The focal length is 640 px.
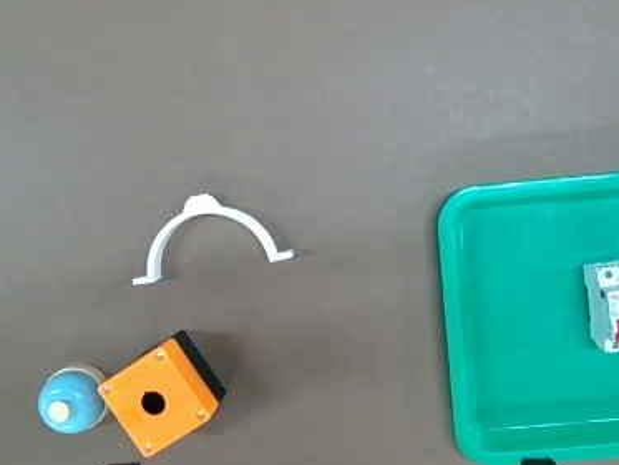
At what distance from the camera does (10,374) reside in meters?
0.661

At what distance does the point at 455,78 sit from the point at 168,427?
403 millimetres

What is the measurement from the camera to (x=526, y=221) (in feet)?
1.900

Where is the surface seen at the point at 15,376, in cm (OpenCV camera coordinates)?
(-28.8, 14.2, 66.1)

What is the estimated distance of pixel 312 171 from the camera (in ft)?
1.971

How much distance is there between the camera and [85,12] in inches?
24.05

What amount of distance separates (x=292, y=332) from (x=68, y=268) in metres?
0.224

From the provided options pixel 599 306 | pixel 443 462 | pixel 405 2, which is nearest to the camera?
pixel 599 306

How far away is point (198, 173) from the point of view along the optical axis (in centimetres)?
61.5

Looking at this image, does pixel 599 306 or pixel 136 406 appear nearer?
pixel 599 306

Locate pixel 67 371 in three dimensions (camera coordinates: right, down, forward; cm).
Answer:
(-22.9, 13.2, 63.4)

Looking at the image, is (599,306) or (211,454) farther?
(211,454)

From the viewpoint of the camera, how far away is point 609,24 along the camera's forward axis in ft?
1.808

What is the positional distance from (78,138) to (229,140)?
0.143 m

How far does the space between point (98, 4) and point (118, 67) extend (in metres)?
0.059

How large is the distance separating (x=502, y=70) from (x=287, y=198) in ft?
0.749

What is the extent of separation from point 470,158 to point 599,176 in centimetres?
11.5

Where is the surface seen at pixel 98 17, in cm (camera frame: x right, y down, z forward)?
(-19.2, -19.7, 61.0)

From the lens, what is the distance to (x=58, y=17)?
2.017ft

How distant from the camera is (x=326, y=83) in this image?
0.590 m

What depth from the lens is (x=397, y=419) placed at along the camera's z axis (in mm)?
617

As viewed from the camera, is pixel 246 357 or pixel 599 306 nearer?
pixel 599 306

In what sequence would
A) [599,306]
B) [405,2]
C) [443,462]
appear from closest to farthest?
[599,306]
[405,2]
[443,462]
